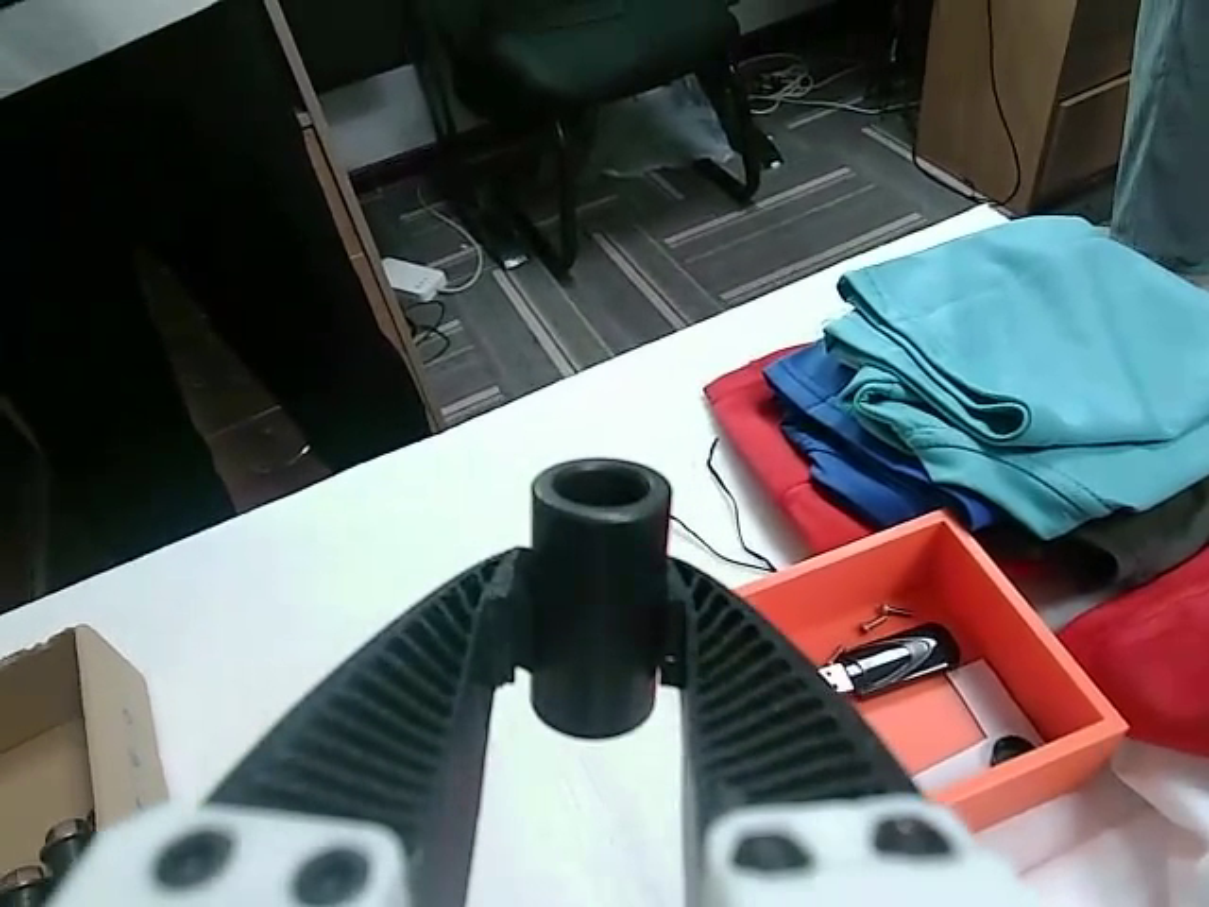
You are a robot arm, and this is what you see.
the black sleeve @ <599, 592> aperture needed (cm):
2.0
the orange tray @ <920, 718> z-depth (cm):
34.0
